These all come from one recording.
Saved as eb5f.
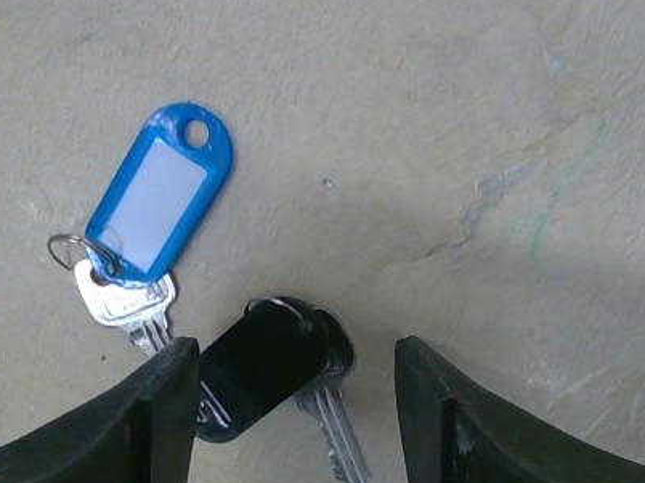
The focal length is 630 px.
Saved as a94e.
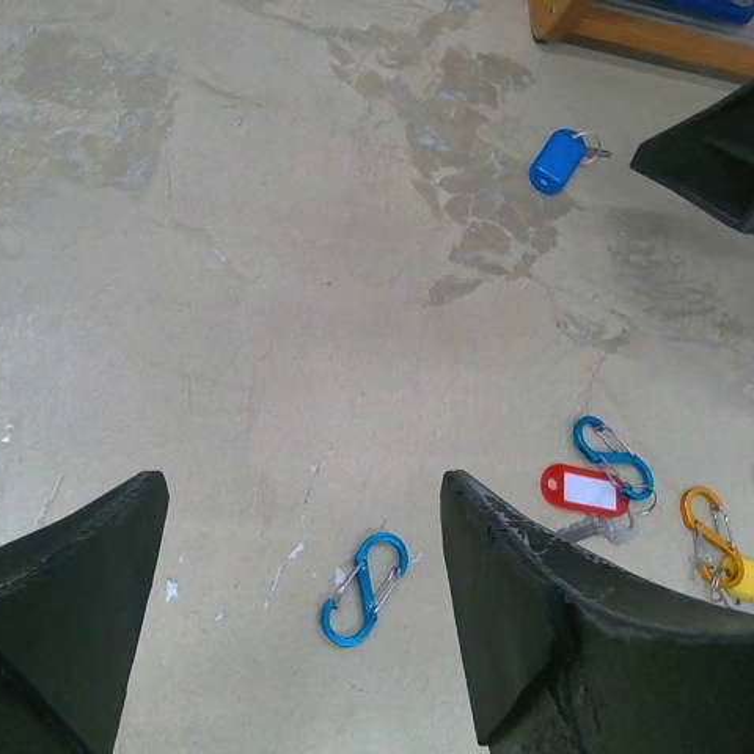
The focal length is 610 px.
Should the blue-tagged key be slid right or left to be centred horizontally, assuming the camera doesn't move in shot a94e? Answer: Left.
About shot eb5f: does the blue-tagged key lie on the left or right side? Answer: Left.
